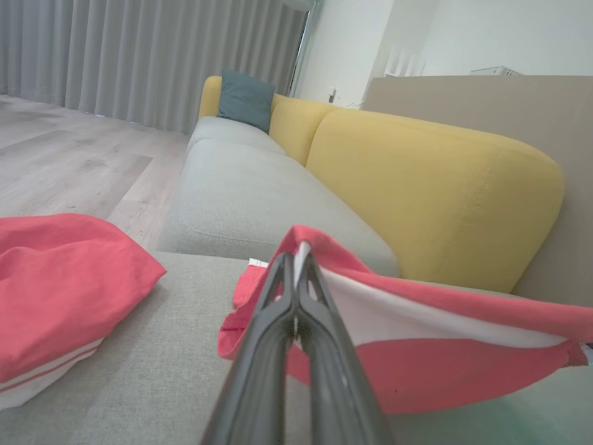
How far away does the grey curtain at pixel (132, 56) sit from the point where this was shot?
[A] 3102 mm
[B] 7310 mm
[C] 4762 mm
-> A
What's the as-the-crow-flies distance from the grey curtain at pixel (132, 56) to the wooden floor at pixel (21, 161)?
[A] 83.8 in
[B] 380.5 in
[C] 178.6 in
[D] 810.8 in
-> A
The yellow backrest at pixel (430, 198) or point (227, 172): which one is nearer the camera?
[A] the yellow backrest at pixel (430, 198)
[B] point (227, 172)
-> A
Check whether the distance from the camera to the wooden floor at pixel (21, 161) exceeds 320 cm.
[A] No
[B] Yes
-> A
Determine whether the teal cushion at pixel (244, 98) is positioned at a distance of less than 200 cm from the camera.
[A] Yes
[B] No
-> B
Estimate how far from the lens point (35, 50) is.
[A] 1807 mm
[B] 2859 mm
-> B
